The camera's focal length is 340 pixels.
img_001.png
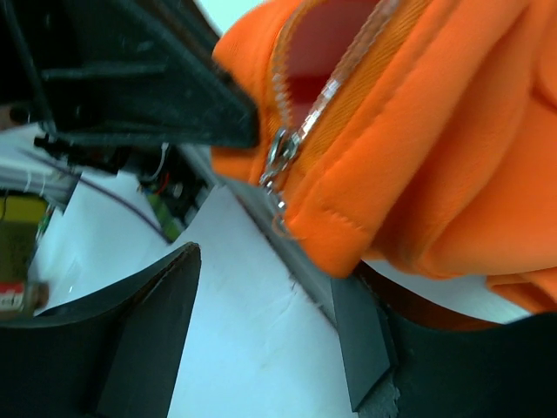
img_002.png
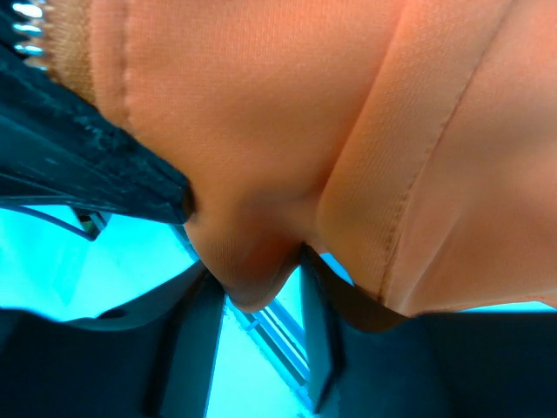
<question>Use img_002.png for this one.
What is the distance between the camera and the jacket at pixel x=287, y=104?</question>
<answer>The jacket at pixel x=287, y=104 sits about 67 millimetres away.</answer>
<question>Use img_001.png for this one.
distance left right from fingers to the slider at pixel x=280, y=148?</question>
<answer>Should be 7 millimetres to the right.</answer>
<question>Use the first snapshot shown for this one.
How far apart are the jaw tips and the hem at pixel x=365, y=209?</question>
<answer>The gap is 68 millimetres.</answer>
